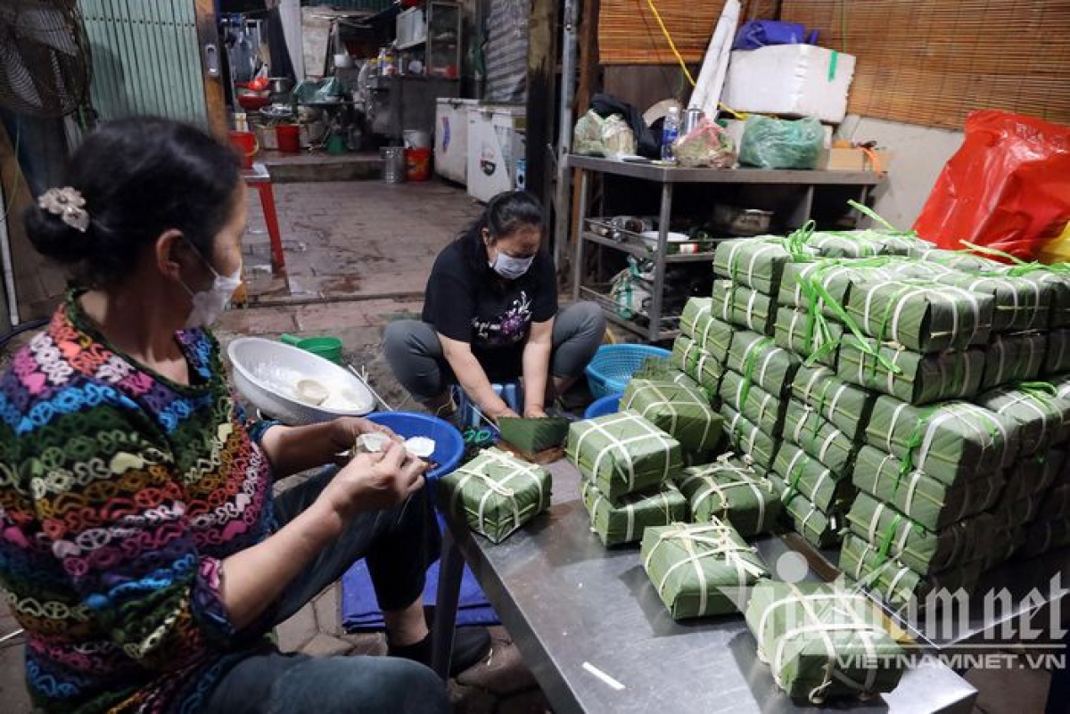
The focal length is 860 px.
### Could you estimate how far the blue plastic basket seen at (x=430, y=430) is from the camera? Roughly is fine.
Estimated at 2.0 m.

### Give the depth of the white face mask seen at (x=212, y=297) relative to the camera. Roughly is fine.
Approximately 1.1 m.

